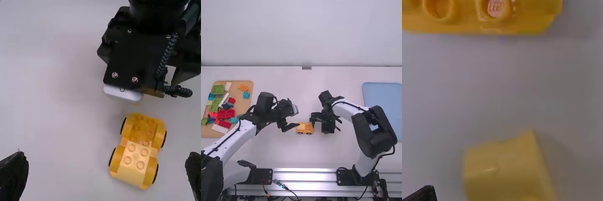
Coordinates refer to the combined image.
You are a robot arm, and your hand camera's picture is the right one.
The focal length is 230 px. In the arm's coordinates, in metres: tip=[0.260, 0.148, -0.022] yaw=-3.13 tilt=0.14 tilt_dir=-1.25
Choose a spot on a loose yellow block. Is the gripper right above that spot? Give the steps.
Loose yellow block: at (506, 175)
Spot straight below the gripper: (538, 198)
Error right in the picture ≈ -0.012 m
Error up in the picture ≈ 0.013 m
Picture right, in the arm's axes = (cos(yaw), sin(yaw)) = (cos(-3.13), sin(-3.13)) = (-1.000, -0.012)
Picture up, in the arm's axes = (-sin(yaw), cos(yaw)) = (0.012, -1.000)
Move = error right * picture right + error up * picture up = -0.012 * (-1.000, -0.012) + 0.013 * (0.012, -1.000) = (0.012, -0.013) m
New position = tip + move = (0.260, 0.148) + (0.012, -0.013) = (0.272, 0.135) m
Length of the move = sqrt(0.012^2 + (-0.013)^2) = 0.018 m
Lined up (within 0.02 m)? 0.018 < 0.02, so yes
